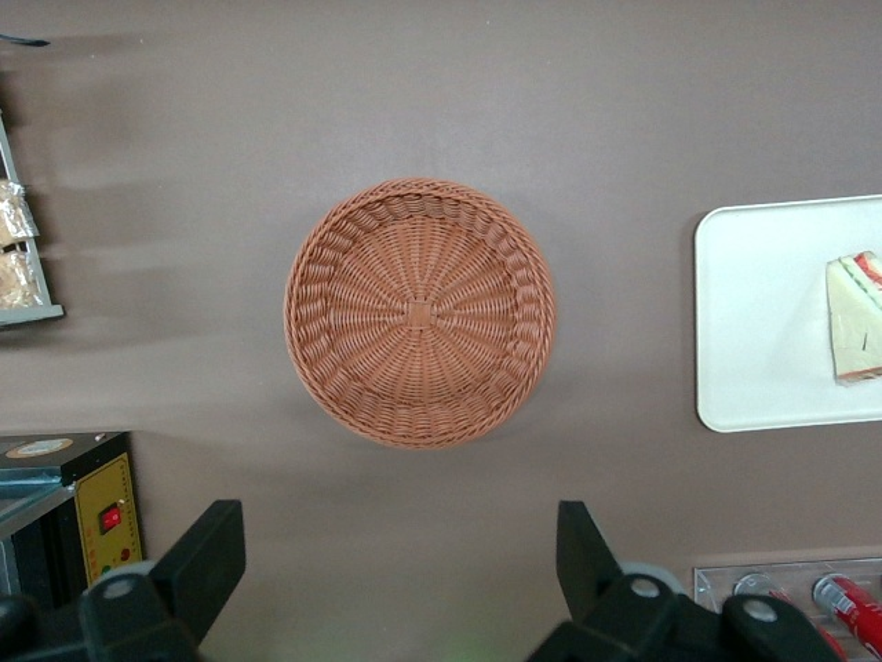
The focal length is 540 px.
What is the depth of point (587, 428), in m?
0.64
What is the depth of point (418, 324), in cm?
62.2
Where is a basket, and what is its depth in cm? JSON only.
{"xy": [421, 313], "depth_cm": 62.0}
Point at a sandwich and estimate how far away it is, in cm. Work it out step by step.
Position in the image: (853, 317)
Edge pixels: (853, 254), (853, 382)
Size in the image = 382 - 254 = 128 px
Real size ≈ 15.0 cm
Depth = focal length × real size / size in the image = 540 × 15.0 / 128 = 63.3 cm
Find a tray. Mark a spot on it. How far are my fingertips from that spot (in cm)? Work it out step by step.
Where the fingertips would meet: pixel (405, 509), depth ≈ 16.3 cm
Tray: pixel (765, 317), depth ≈ 62.1 cm
Forward = object depth - fingertip depth = 62.1 - 16.3 = 45.8 cm
Right of the fingertips ≈ 38.7 cm
Down from the fingertips ≈ -7.6 cm
Distance = √(forward² + right² + down²) = √(45.8² + 38.7² + (-7.6)²) = 60.4 cm
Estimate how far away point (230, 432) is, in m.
0.65
